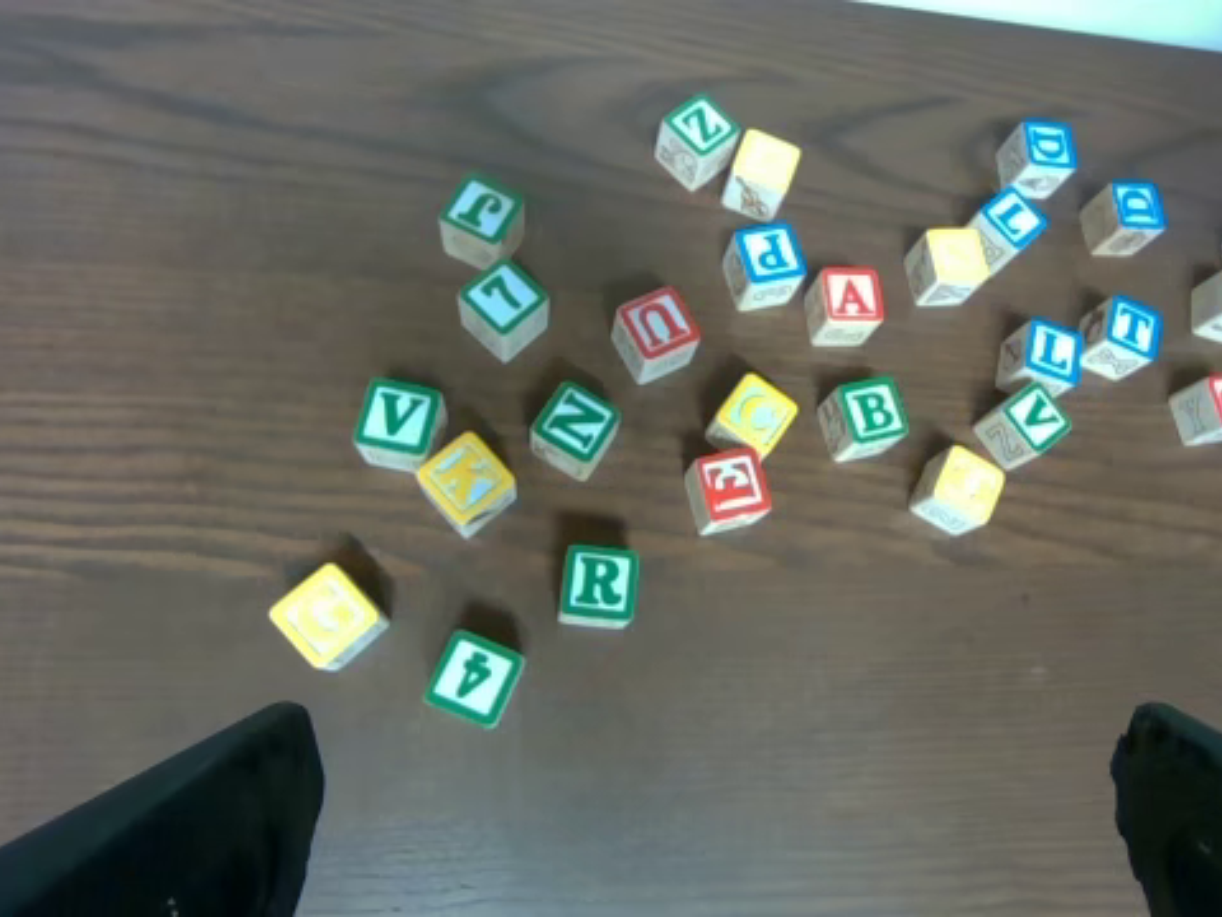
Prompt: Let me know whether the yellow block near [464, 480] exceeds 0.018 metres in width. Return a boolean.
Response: true

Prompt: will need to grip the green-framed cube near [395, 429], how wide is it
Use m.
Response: 0.033 metres

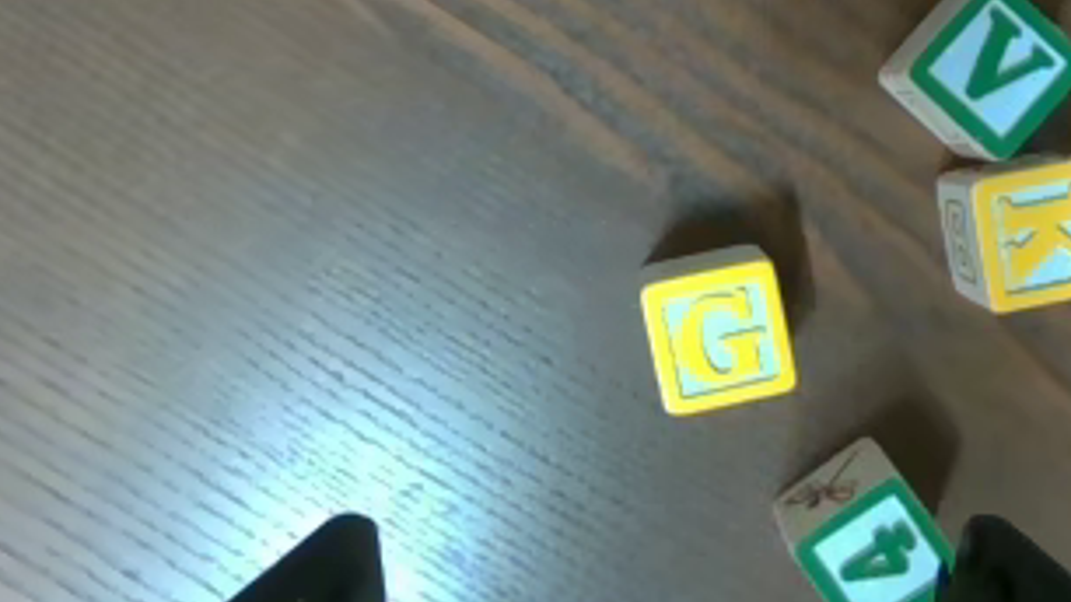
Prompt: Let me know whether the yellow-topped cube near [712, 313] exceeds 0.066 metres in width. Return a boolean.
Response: false

